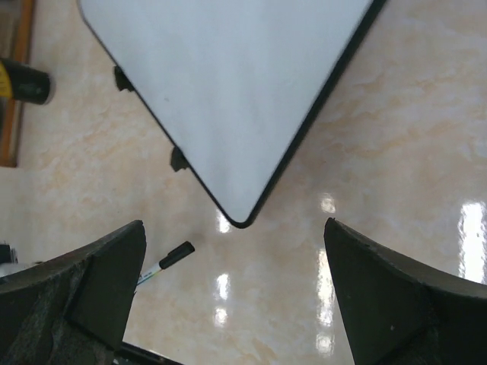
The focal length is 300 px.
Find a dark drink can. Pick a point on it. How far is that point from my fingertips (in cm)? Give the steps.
Where the fingertips would meet: pixel (235, 225), depth ~ 14.9 cm
Dark drink can: pixel (26, 84), depth ~ 44.4 cm
Forward = object depth - fingertip depth = 44.4 - 14.9 = 29.5 cm
Right of the fingertips ~ -32.3 cm
Down from the fingertips ~ -17.2 cm
Total distance = sqrt(forward**2 + right**2 + down**2) = sqrt(29.5**2 + (-32.3)**2 + (-17.2)**2) = 47.0 cm
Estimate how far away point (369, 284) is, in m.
0.099
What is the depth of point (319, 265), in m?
0.277
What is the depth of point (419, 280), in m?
0.080
